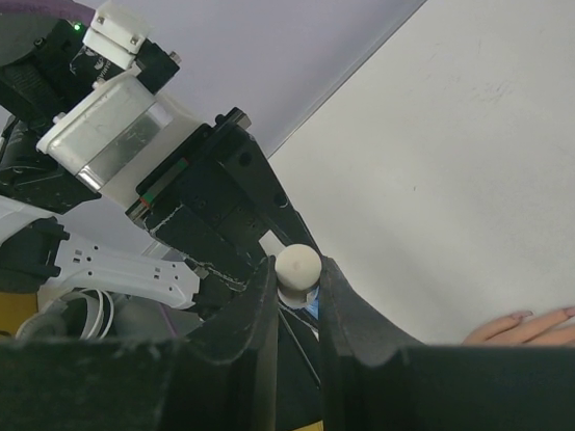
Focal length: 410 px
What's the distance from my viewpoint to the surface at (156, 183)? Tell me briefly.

That's 0.20 m.

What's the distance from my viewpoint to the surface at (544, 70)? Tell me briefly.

That's 0.59 m.

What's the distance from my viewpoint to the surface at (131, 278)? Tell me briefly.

That's 0.55 m.

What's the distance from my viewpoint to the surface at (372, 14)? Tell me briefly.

That's 0.83 m.

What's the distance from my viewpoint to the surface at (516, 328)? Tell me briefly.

That's 0.47 m.

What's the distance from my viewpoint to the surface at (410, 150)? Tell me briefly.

That's 0.67 m.

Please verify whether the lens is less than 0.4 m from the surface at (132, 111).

yes

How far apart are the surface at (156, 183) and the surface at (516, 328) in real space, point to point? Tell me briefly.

approx 0.46 m

